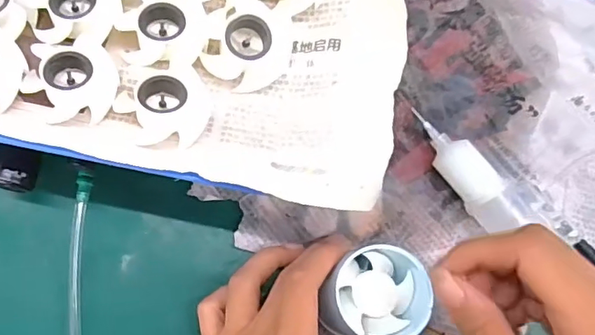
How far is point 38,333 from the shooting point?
274mm

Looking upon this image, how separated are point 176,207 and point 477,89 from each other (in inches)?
8.49

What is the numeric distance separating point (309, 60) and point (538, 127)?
19.5 centimetres

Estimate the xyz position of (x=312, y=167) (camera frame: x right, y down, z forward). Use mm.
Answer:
(5, 0, 238)

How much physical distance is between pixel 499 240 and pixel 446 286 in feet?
0.107

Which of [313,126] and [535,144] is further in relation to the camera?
[535,144]

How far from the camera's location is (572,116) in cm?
38.7

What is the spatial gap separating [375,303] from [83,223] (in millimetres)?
173

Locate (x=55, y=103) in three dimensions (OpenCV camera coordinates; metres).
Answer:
(-0.114, -0.031, 0.222)

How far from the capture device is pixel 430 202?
0.350m

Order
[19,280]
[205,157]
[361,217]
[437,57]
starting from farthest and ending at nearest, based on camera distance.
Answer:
[437,57] > [361,217] > [19,280] > [205,157]

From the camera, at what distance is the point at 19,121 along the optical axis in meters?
0.215

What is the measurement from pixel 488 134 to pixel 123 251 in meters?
0.251

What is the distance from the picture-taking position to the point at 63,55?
0.723 ft

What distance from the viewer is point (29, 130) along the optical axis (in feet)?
0.701

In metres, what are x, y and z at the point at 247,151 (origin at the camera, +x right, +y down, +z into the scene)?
(-0.025, -0.007, 0.238)

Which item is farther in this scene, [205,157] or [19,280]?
[19,280]

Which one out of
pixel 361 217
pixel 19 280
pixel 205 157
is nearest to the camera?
pixel 205 157

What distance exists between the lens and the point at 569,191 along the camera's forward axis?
0.374 metres

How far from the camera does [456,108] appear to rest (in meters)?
0.369

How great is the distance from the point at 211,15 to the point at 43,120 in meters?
0.097

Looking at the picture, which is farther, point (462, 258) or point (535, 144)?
point (535, 144)

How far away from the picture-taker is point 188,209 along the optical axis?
0.314m
